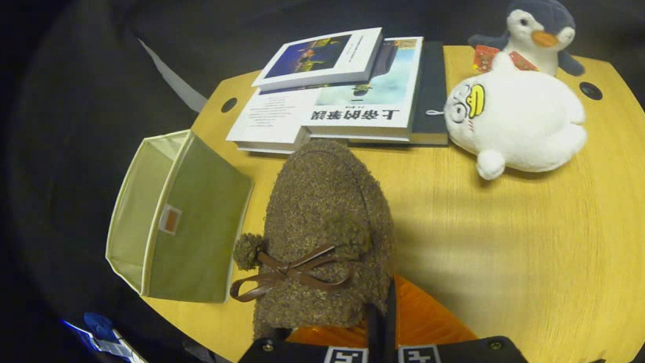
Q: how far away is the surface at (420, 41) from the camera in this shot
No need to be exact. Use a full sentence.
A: Along the camera's viewing axis, the surface at (420, 41) is 37 cm out.
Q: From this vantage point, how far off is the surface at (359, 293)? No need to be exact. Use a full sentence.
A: The range from the camera to the surface at (359, 293) is 10 cm.
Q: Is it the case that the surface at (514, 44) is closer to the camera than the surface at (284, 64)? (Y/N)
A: Y.
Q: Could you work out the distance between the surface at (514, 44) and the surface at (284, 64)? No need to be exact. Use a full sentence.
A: From the surface at (514, 44) to the surface at (284, 64) it is 41 cm.
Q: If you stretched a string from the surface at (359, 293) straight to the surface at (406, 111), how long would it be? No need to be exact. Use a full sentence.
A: The surface at (359, 293) and the surface at (406, 111) are 28 cm apart.
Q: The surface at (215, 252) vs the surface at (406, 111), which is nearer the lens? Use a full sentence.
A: Of the surface at (215, 252) and the surface at (406, 111), the camera is closer to the surface at (406, 111).
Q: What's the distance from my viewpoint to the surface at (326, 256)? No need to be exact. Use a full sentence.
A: The picture puts the surface at (326, 256) at a depth of 11 cm.
